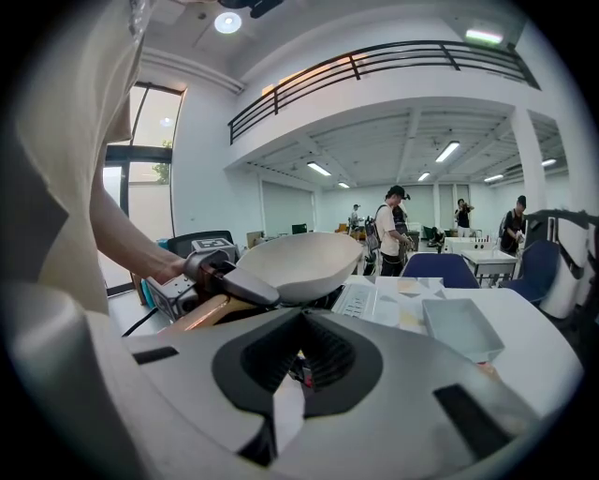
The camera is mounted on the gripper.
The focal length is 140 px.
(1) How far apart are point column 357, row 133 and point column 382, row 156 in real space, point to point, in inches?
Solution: 57.0 in
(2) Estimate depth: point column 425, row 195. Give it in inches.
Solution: 165.0 in
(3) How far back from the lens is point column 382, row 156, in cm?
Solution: 325.8 cm
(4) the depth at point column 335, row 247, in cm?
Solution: 39.2 cm
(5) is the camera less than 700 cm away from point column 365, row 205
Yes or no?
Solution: yes
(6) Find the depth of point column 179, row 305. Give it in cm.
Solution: 12.8 cm
